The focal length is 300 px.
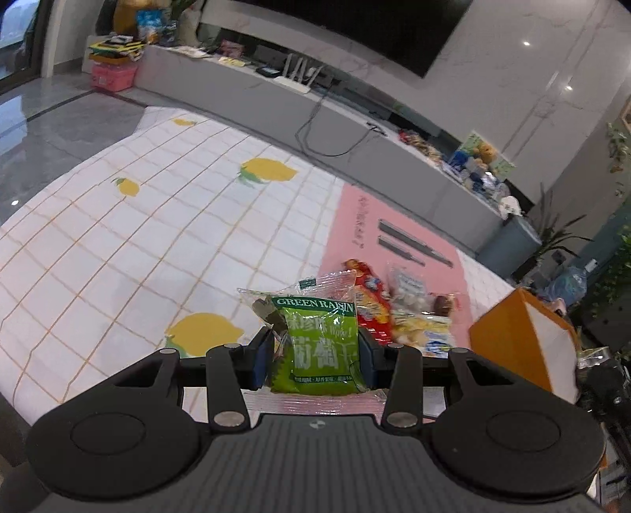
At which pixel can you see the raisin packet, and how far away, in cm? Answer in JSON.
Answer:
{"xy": [320, 347], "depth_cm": 12.0}

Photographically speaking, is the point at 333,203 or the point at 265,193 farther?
the point at 333,203

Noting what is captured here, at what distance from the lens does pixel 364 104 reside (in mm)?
1522

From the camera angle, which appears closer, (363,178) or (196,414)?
(196,414)

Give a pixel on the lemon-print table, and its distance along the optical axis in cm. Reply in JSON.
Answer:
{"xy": [118, 245], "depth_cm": 26.0}

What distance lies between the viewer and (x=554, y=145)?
4.335ft

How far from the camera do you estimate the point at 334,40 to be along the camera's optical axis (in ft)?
4.166

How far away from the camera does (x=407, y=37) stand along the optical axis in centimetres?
111.9

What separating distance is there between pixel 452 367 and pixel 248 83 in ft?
5.205

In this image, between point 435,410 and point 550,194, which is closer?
point 435,410

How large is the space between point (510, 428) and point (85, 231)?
0.364m

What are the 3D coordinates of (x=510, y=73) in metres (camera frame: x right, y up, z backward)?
(1.105, 1.086, -1.141)

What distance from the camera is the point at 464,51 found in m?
1.146

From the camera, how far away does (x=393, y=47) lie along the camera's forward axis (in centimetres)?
117.4

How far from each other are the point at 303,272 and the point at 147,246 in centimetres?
18.5

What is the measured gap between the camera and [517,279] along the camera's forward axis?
5.688 feet

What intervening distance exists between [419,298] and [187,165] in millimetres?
386

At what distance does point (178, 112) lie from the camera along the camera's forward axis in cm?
49.7

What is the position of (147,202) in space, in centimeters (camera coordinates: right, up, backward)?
(-20.8, 7.6, -31.5)
